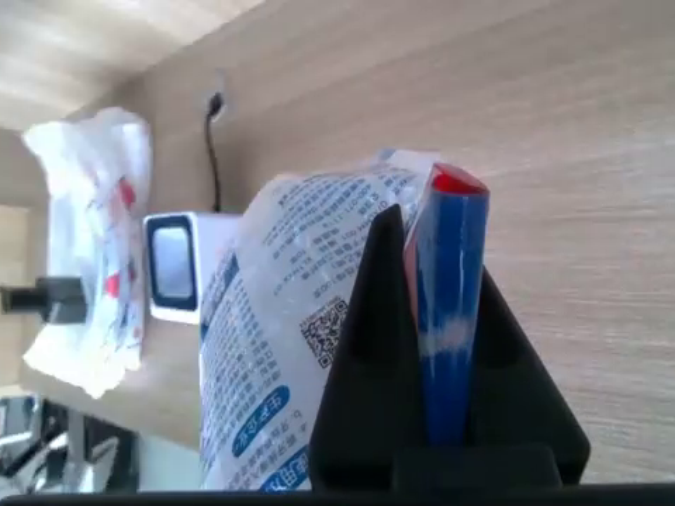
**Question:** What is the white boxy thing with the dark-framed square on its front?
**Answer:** It looks like a small white device with a dark-bordered screen or panel.

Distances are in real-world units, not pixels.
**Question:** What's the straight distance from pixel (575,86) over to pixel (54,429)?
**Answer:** Approximately 229.5 cm

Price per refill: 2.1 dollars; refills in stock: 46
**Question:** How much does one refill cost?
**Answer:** One refill costs 2.1 dollars.

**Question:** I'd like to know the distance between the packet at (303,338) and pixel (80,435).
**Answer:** Approximately 211.0 cm

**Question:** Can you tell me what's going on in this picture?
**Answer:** A black gripper holds a blue object with a red end over a light wood-grain surface, with a printed white plastic packet, a small white device and another white plastic packet nearby.

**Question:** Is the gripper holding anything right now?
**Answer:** Yes, it appears to be holding a slim blue object with a red end between its black jaws.

